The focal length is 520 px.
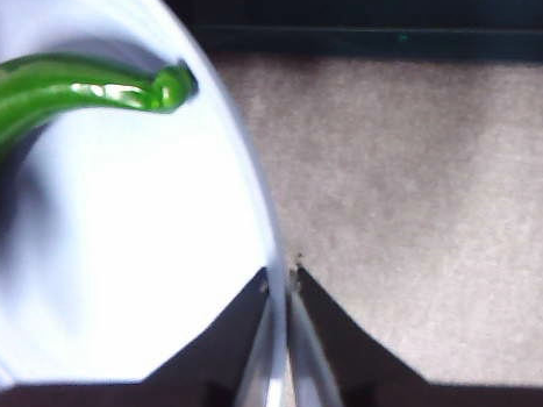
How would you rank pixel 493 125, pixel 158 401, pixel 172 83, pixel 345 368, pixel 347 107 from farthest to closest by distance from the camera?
pixel 347 107
pixel 493 125
pixel 172 83
pixel 345 368
pixel 158 401

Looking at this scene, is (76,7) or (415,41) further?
(415,41)

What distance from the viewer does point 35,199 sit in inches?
7.50

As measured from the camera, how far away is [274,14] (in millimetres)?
213

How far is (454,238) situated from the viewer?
0.199m

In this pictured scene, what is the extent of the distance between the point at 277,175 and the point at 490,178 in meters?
0.087

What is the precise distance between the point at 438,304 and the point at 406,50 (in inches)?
3.86

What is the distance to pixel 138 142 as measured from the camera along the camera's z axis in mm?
162

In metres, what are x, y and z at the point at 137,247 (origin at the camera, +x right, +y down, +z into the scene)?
(-0.044, 0.014, 0.174)

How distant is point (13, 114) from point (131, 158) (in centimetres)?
3.8

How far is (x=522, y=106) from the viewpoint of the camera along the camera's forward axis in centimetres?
18.0

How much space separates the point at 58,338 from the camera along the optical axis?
7.78 inches

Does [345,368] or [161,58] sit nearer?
[345,368]

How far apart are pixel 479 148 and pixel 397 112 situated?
0.033 metres

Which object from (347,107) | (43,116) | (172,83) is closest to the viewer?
(172,83)

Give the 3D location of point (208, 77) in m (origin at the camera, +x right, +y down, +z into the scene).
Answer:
(-0.013, -0.027, 0.109)

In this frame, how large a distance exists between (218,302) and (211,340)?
0.065 metres

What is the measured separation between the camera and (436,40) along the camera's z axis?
184 mm

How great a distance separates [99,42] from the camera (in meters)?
0.154

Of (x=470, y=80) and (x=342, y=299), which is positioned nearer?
(x=470, y=80)

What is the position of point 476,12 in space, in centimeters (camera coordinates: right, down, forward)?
(7.1, -6.7, 17.9)

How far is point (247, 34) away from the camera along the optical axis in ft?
0.718

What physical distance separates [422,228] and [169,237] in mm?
99
